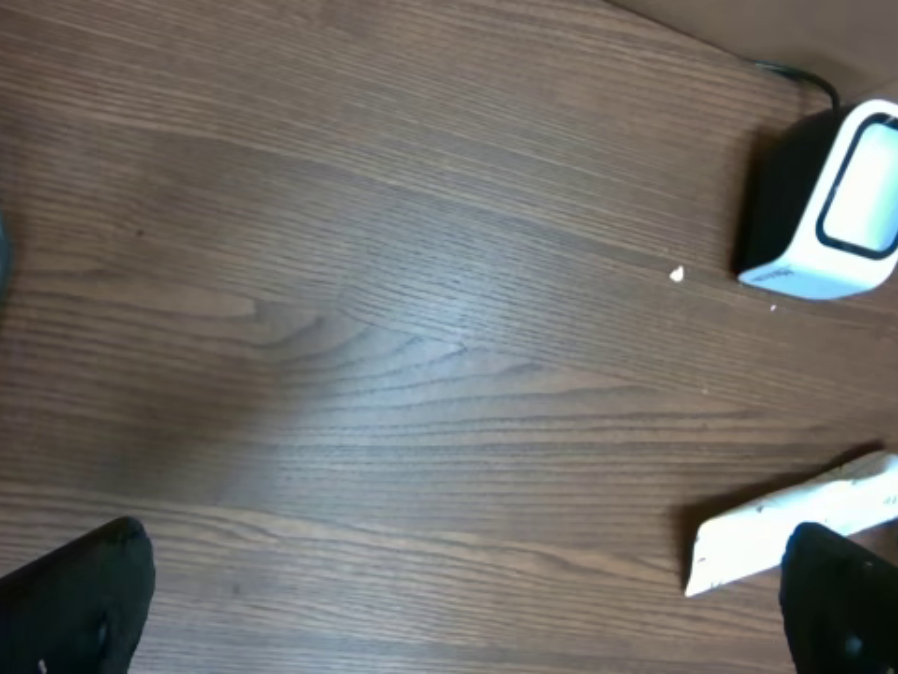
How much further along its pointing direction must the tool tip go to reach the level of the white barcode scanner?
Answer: approx. 31.9cm
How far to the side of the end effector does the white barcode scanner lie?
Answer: right by 24.9cm
